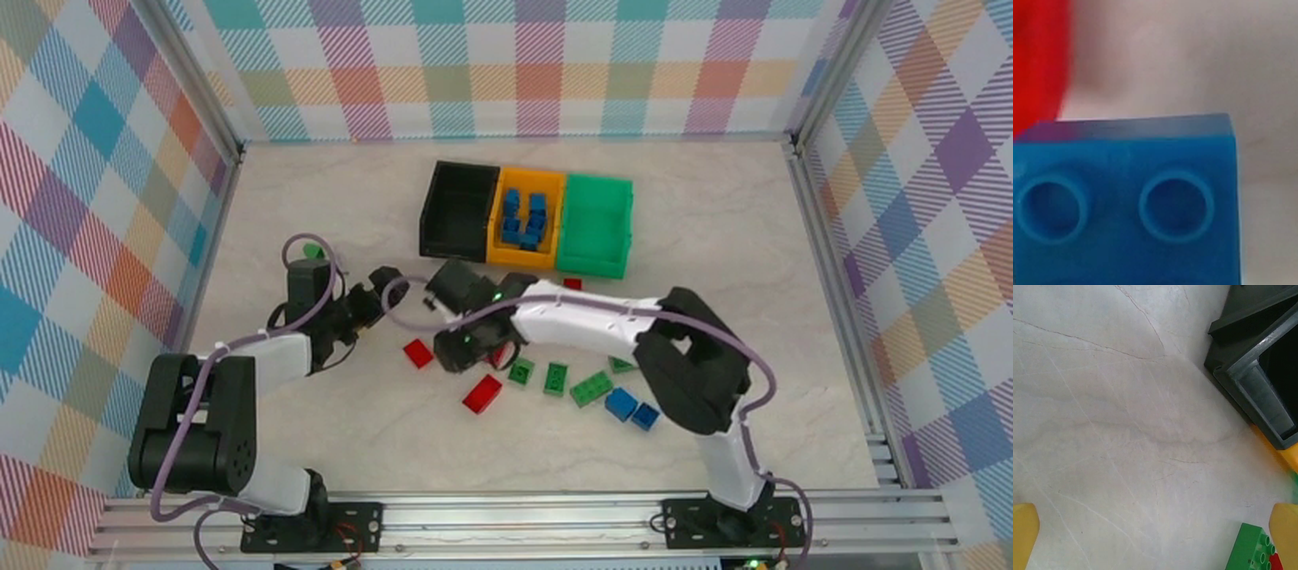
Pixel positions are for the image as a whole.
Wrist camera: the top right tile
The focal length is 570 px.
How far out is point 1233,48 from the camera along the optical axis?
127 mm

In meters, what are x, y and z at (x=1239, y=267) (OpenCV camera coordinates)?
(0.011, 0.016, 0.076)

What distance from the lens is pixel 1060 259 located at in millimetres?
76

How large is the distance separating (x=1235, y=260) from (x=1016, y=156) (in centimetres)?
3.1

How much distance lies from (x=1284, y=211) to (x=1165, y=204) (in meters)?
0.063

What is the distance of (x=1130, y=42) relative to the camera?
0.428ft

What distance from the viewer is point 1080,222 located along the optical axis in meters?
0.071

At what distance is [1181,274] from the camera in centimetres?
7.5

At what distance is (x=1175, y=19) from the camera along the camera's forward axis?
0.128m

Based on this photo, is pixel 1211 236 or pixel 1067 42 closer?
pixel 1211 236

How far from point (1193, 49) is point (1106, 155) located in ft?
0.204

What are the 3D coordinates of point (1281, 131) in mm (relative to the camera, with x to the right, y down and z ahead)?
(28, -3, 128)

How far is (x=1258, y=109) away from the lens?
128mm

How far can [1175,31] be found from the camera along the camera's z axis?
128 millimetres

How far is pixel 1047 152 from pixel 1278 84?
6.9 cm

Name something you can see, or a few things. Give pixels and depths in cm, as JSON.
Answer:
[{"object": "blue lego", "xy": [1123, 249], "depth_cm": 7.5}]

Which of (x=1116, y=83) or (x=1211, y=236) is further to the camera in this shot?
(x=1116, y=83)
